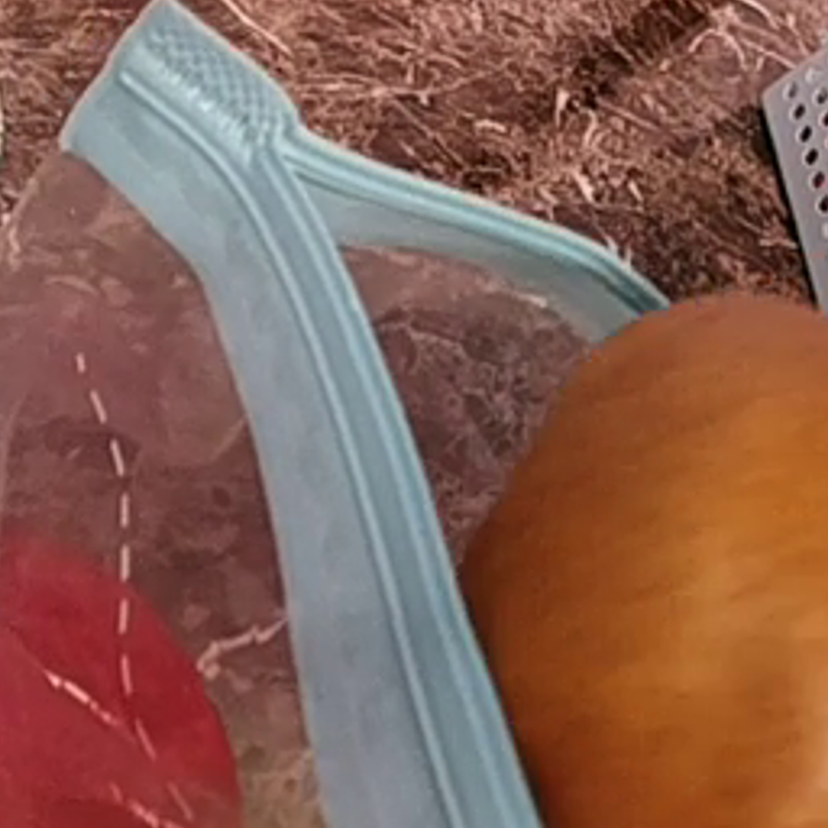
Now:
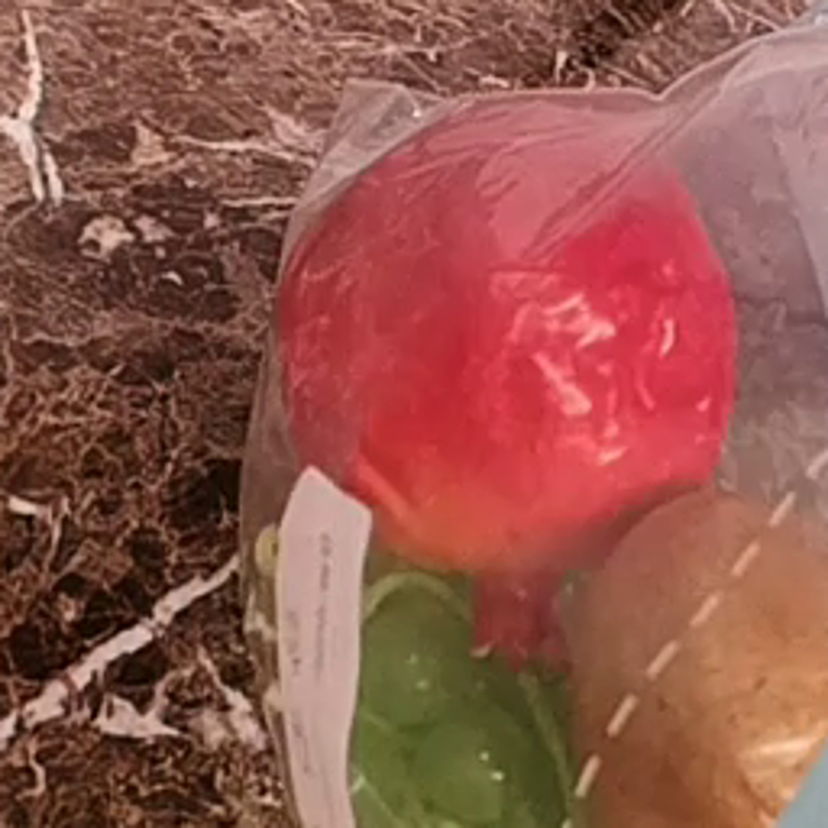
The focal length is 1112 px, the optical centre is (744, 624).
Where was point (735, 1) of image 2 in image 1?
[746, 36]
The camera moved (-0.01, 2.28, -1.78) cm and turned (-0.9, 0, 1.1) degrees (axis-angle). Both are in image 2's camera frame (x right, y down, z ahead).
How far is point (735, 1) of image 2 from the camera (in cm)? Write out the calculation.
Same point in image 1: (746, 36)
Lens distortion: too large to triangulate
Estimated depth ~ 57.2 cm
